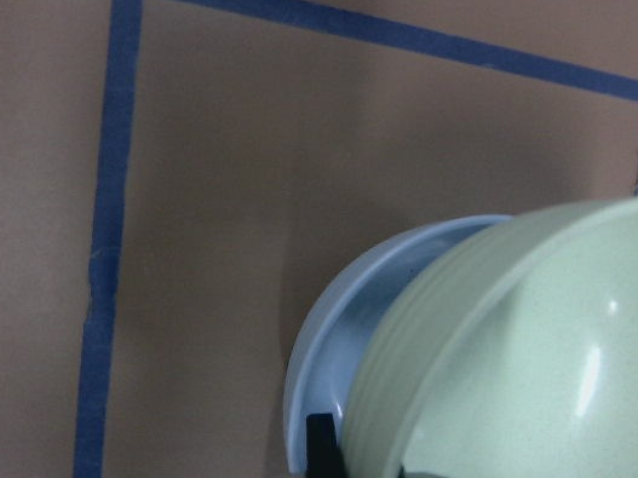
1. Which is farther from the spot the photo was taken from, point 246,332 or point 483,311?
point 246,332
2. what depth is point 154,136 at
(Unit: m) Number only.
0.20
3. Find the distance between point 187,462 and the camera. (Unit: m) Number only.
0.22
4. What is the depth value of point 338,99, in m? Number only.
0.22
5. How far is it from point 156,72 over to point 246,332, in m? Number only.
0.10
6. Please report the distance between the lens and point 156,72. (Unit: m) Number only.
0.19
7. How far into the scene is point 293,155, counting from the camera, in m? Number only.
0.21
